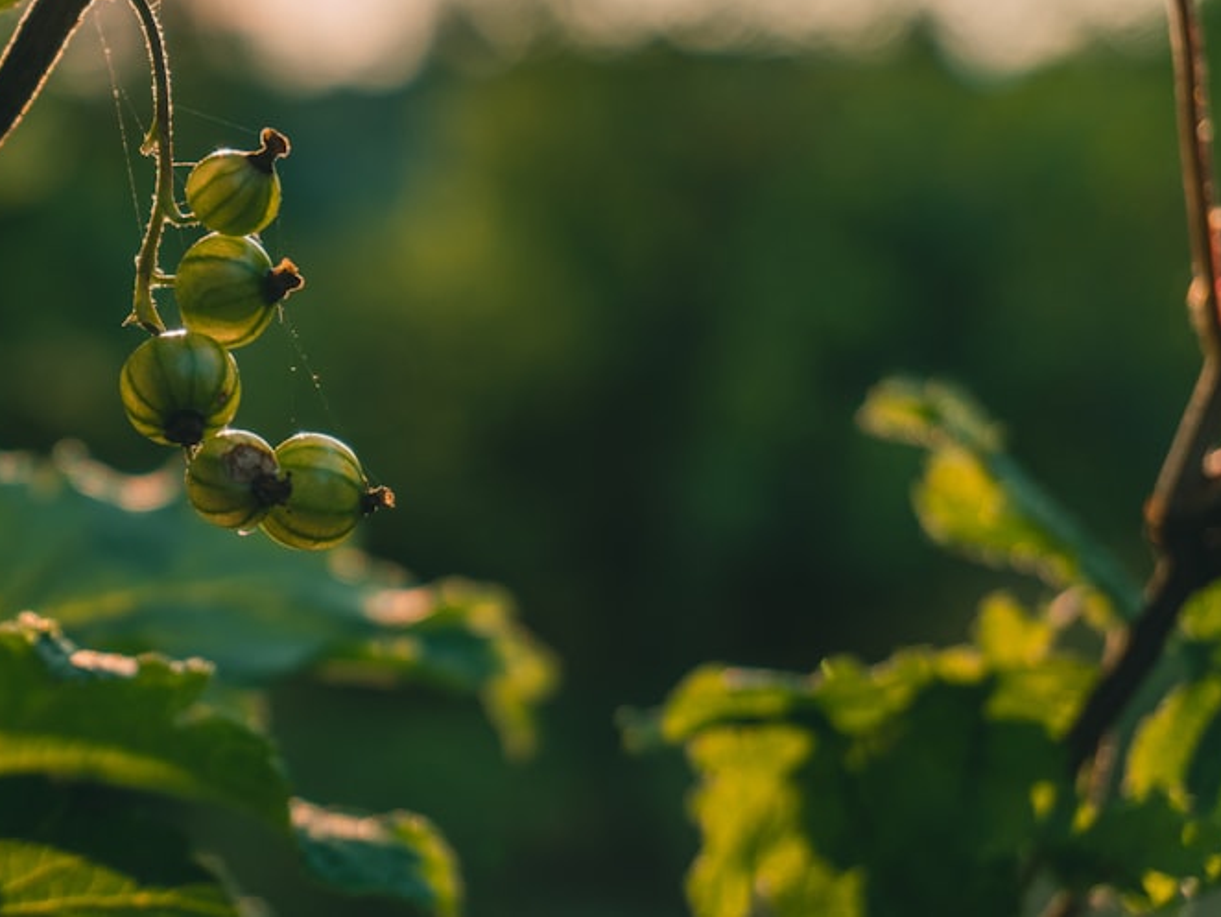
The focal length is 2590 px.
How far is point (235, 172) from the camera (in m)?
0.222
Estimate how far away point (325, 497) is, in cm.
21.7
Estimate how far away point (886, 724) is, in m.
0.319
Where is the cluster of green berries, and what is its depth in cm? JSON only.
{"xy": [213, 381], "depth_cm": 21.4}
